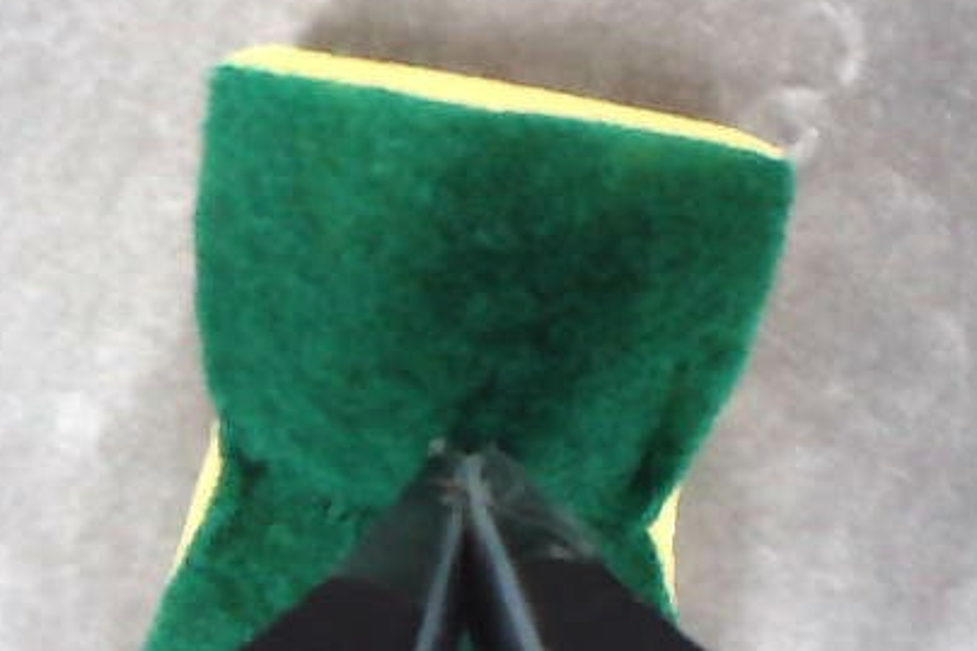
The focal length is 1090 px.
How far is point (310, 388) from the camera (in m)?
0.138
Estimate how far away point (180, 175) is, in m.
0.155
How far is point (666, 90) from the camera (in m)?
0.153
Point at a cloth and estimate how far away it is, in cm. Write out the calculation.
Pixel: (496, 262)
Edge pixels: (203, 364), (709, 427)
Size in the image = √((709 - 203)² + (427 - 364)²) = 510 px
True size ≈ 6.7 cm
Distance from the camera = focal length × true size / size in the image = 1090 × 6.7 / 510 = 14.3 cm
